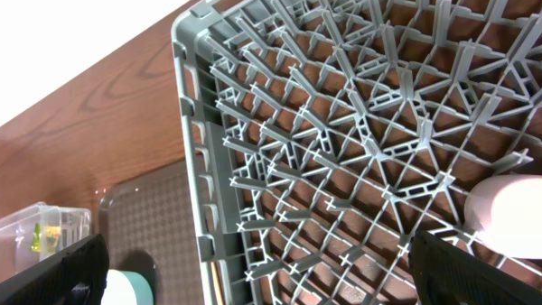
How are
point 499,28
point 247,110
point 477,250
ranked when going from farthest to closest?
1. point 247,110
2. point 499,28
3. point 477,250

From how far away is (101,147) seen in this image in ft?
2.029

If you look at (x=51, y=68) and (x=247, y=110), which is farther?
(x=51, y=68)

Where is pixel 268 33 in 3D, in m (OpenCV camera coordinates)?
(-0.004, -0.184, 0.451)

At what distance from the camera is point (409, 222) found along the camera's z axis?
0.331m

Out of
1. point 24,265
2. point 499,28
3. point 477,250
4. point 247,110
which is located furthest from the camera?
point 24,265

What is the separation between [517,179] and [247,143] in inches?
11.15

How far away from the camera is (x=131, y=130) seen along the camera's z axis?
0.584 m

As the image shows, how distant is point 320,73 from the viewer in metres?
0.403

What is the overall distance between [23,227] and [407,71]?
832 mm

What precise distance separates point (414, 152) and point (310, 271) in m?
0.189

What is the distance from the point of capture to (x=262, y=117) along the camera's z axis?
0.442 meters

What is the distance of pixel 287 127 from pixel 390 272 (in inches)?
13.81

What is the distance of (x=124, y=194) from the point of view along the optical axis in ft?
1.820

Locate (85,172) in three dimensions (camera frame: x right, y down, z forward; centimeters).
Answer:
(-40.9, 4.5, 62.8)

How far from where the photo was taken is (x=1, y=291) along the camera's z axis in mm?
59

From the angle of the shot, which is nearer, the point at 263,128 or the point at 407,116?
the point at 407,116

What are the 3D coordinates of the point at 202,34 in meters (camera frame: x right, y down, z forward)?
(-0.109, -0.188, 0.460)

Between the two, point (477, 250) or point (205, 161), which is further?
point (205, 161)

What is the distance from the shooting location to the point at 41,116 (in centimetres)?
76.0

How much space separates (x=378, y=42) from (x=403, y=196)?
197 millimetres

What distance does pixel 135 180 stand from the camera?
54.7 centimetres

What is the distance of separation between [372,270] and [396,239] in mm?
281
